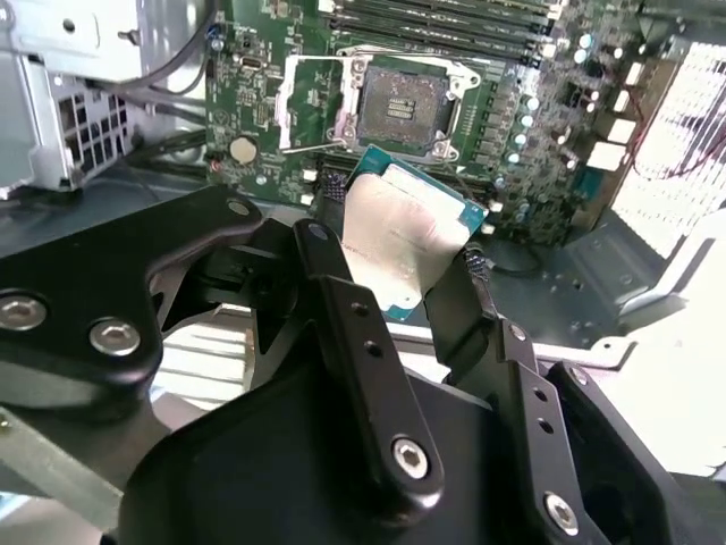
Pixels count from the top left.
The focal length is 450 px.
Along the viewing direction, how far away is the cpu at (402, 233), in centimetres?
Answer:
Estimated at 14.7 centimetres.
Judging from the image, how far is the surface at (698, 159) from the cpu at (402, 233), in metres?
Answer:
It comes to 0.211 metres.
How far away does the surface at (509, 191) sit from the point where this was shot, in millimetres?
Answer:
Depth: 362 millimetres.
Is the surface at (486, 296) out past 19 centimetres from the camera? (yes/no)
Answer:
No.
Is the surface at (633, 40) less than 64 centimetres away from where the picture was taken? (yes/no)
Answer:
Yes.
